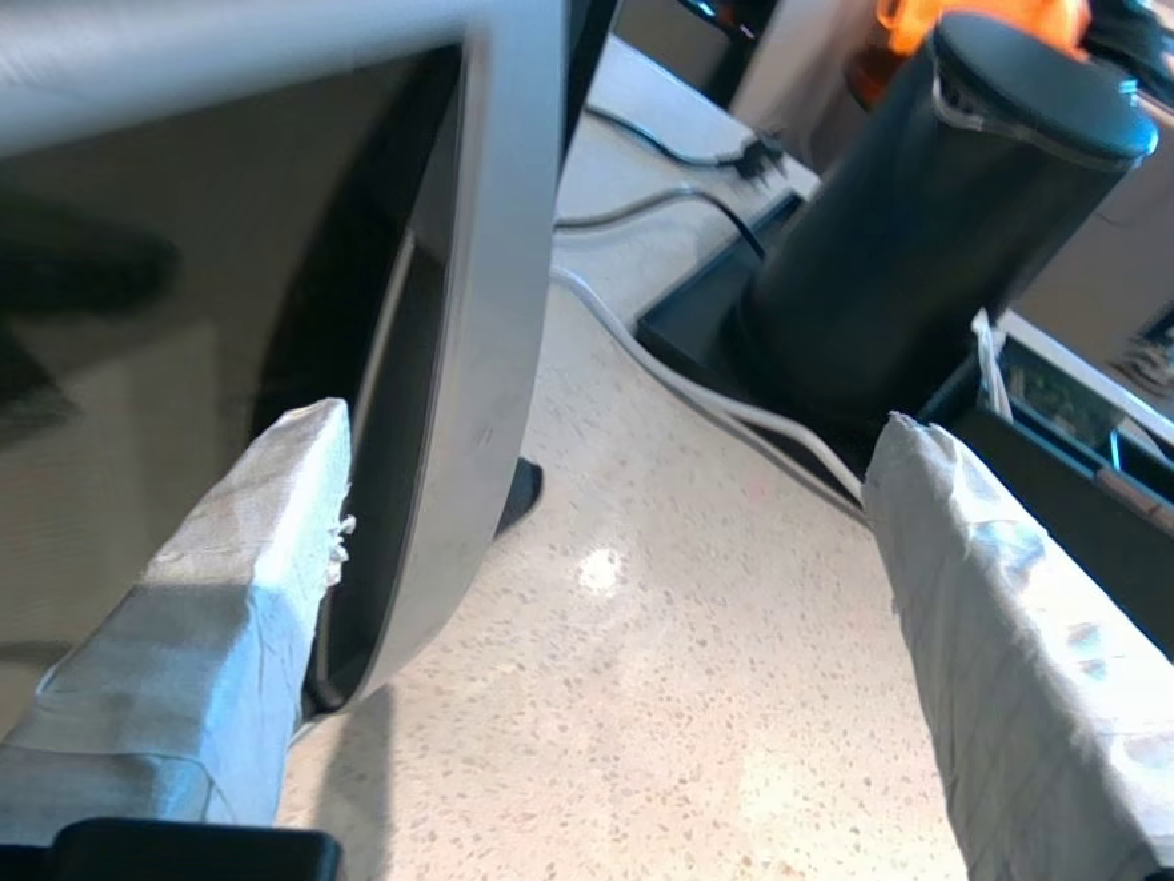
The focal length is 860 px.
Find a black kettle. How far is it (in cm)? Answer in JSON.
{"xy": [913, 225], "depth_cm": 41.8}
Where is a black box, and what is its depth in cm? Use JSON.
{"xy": [1125, 532], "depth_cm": 41.5}
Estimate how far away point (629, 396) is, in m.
0.51
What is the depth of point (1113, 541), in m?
0.42
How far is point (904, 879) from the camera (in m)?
0.36
